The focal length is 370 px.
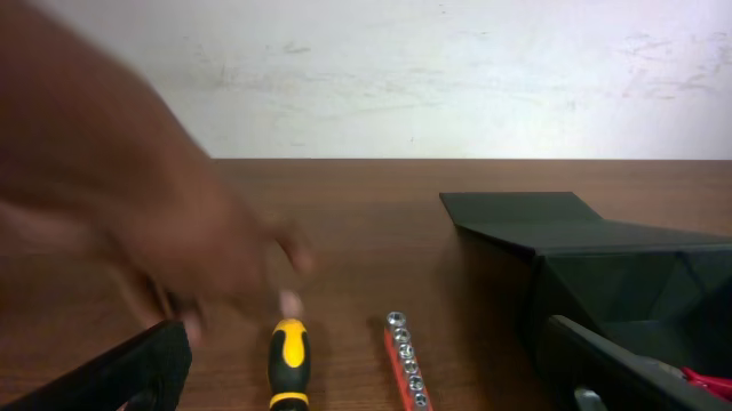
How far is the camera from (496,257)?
42.0cm

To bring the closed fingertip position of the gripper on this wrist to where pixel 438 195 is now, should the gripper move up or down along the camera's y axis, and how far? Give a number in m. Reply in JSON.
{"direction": "up", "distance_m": 0.049}

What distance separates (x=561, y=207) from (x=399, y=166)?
0.252 meters

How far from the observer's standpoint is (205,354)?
11.55 inches

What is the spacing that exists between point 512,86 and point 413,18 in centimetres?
19.6

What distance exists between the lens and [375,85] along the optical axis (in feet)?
1.908

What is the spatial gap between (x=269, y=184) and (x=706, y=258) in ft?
1.642

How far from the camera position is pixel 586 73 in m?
0.599

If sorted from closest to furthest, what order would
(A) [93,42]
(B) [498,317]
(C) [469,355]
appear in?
(C) [469,355], (B) [498,317], (A) [93,42]

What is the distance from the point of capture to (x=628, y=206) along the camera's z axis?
539mm

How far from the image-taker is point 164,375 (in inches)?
3.30

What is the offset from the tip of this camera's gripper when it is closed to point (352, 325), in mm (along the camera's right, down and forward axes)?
(-13, 71, 229)

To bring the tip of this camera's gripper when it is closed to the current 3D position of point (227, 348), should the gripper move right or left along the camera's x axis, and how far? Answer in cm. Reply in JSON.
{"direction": "left", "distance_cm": 11.3}

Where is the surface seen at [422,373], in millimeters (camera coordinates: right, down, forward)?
(42, 129, 286)

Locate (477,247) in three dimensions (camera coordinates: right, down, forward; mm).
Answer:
(128, 48, 436)

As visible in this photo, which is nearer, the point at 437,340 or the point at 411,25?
the point at 437,340

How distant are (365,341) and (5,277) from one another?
0.355 m

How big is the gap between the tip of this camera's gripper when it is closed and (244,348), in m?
0.241

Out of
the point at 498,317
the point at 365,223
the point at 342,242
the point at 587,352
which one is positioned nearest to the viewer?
the point at 587,352

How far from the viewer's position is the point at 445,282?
380 mm

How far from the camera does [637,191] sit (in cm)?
58.0

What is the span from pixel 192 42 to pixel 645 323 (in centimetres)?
64.4

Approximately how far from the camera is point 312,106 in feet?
1.936

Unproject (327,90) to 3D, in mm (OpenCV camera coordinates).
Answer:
(-63, -181, 579)

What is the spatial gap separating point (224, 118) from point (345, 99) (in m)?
0.194

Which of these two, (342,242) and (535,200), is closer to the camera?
(342,242)

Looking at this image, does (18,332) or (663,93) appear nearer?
(18,332)
